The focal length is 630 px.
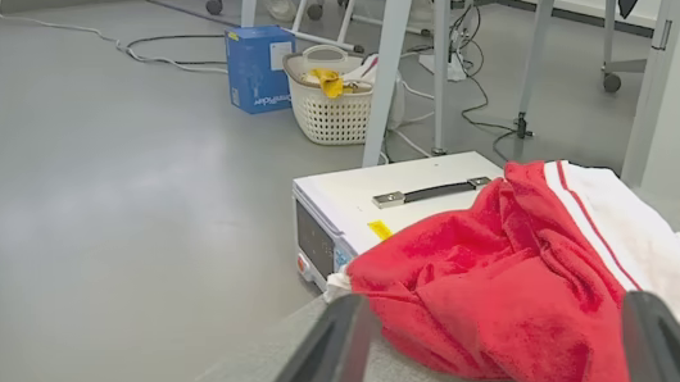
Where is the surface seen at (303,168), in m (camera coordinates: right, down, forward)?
(-0.069, -0.044, 1.328)

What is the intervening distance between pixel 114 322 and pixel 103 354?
0.063 m

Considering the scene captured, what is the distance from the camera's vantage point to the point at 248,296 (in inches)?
37.39

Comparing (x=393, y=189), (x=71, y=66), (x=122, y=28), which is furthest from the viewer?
(x=122, y=28)

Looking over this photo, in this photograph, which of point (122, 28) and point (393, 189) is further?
point (122, 28)

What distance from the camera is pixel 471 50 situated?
214.3 cm

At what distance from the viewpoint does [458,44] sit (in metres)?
1.947

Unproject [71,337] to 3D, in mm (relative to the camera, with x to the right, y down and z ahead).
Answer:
(-344, 193, 873)

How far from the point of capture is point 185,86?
5.764 ft

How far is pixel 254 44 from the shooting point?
4.943 ft

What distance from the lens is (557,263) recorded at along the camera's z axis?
0.926 ft

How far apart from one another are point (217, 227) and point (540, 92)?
1.104 metres

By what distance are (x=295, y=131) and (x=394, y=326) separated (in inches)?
48.37

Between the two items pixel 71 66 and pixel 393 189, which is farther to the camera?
pixel 71 66

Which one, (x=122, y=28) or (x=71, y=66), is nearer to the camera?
(x=71, y=66)

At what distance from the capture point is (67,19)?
232.9 centimetres

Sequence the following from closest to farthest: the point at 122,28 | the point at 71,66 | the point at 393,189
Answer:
1. the point at 393,189
2. the point at 71,66
3. the point at 122,28

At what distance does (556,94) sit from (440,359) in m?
1.691

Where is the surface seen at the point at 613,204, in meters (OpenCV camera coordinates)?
(0.147, 0.006, 0.321)

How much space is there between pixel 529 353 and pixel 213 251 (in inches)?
33.91

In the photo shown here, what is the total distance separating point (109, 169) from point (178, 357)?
1.918 feet

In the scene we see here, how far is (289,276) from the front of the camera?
0.991 metres

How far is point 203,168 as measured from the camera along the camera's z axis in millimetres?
1325
